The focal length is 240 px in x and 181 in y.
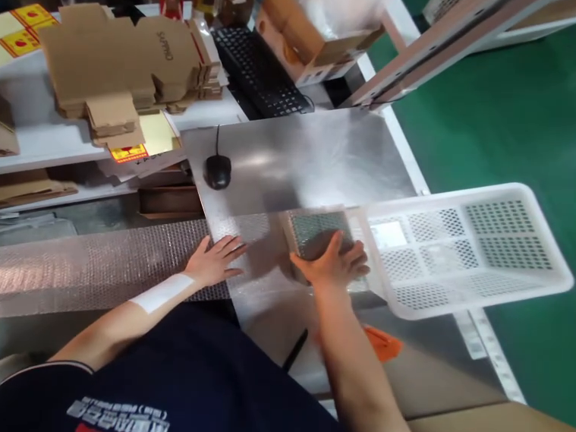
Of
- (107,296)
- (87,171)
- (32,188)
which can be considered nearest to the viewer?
(107,296)

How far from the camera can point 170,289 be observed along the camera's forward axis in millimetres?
390

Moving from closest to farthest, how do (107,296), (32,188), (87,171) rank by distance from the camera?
(107,296) < (32,188) < (87,171)

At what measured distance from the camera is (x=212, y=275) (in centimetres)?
48.2

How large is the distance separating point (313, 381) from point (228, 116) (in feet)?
2.930

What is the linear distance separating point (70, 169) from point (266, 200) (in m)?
1.024

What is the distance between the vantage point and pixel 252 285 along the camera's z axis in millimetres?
586

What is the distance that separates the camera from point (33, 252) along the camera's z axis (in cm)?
47.5

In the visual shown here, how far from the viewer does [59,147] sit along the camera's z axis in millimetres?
478

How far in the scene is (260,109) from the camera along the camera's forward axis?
702 mm

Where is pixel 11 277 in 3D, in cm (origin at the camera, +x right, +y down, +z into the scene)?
(-73.7, 23.0, 44.6)

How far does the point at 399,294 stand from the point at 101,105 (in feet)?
2.883

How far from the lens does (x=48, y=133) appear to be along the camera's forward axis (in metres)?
0.473

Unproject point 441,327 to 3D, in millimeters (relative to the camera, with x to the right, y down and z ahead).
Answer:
(355, 368, 769)

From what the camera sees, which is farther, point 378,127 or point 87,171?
point 87,171

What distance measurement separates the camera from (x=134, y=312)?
0.316 meters

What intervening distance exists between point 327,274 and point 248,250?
0.576 feet

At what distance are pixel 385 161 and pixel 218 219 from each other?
49.6 centimetres

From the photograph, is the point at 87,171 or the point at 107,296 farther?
the point at 87,171

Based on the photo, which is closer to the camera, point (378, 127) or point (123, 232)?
point (123, 232)

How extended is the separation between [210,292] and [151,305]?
0.205 m

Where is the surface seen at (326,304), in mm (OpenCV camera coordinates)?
(63, 212, 485)

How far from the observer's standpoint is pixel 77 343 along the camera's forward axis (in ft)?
0.778
